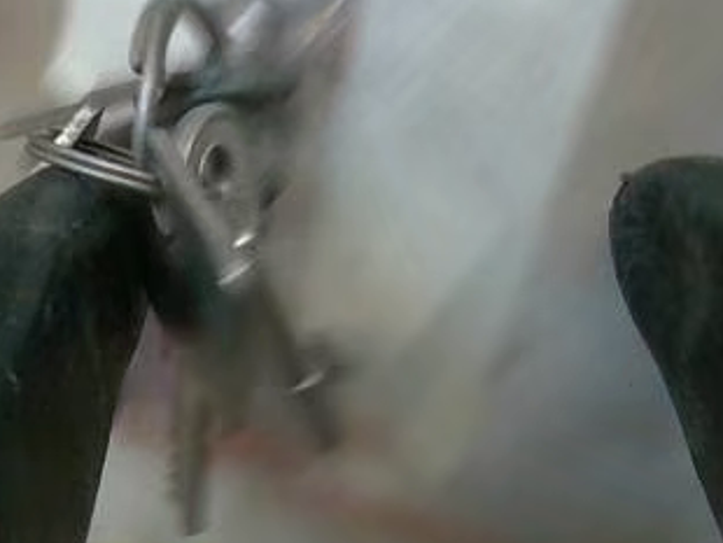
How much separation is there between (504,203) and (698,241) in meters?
0.030

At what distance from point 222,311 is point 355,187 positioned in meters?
0.029

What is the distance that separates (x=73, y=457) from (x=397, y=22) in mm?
67

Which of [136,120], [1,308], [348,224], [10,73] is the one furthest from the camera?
[10,73]

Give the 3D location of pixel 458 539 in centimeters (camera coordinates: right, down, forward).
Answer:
(1.3, 3.7, 13.1)

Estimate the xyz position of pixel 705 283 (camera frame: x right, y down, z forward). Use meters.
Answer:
(0.031, 0.001, 0.085)

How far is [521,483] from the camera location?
12.1 cm

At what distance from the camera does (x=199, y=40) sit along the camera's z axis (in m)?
0.124

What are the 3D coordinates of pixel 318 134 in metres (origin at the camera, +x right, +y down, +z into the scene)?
(-0.006, -0.018, 0.123)

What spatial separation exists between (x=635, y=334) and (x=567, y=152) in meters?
0.022

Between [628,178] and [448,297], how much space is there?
0.027 meters

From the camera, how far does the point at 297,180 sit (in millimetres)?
127

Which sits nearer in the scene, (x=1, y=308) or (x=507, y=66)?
(x=1, y=308)

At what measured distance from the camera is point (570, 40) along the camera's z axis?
10.3 cm

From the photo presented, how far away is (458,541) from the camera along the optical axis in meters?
0.131

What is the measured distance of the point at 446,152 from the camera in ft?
0.373

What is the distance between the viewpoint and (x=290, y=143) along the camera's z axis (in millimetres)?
128

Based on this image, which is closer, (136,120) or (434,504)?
(136,120)

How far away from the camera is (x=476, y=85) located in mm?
110

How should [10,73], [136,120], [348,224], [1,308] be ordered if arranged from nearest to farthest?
[1,308] → [136,120] → [348,224] → [10,73]

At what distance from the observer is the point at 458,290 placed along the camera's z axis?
11.8 cm

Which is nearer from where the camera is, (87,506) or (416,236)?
(87,506)

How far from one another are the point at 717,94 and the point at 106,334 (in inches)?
2.51
